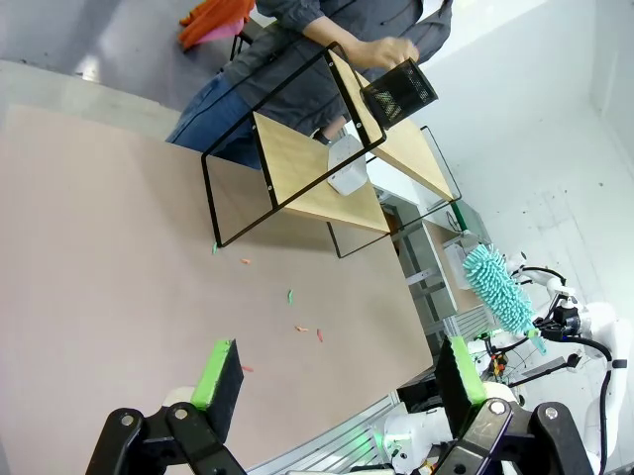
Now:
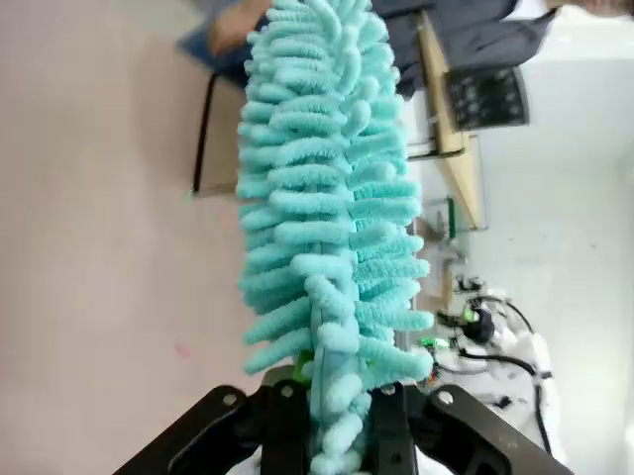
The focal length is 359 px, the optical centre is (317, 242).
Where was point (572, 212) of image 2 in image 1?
[568, 162]
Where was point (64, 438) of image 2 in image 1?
hidden
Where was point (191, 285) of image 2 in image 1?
[238, 314]
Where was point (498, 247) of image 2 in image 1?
[515, 223]
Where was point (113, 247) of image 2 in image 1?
[170, 296]
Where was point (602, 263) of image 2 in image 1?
[614, 196]
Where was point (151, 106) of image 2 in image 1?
[165, 191]
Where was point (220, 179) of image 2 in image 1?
[235, 231]
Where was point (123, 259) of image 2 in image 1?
[180, 304]
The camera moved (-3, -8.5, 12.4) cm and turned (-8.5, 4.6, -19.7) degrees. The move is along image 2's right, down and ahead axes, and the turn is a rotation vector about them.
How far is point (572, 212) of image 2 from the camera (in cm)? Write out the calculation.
In image 1: (568, 162)
Lens distortion: too large to triangulate
Depth by eye: about 283.1 cm
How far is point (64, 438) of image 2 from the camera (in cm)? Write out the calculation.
In image 1: hidden, so can't triangulate
Depth by eye: about 28.2 cm
